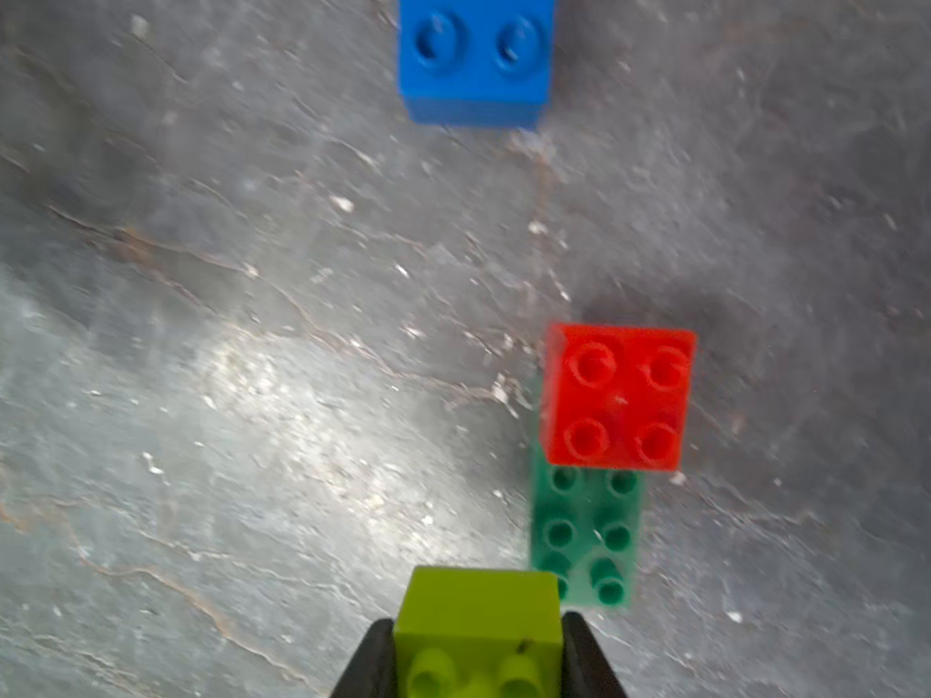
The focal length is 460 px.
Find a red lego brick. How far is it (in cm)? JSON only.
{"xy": [617, 376], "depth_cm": 10.4}
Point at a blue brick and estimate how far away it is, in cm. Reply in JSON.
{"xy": [476, 46], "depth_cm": 9.3}
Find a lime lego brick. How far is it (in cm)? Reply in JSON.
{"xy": [480, 643], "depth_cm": 8.3}
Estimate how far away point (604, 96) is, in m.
0.129
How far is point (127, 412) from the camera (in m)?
0.150
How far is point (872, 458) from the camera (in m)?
0.148
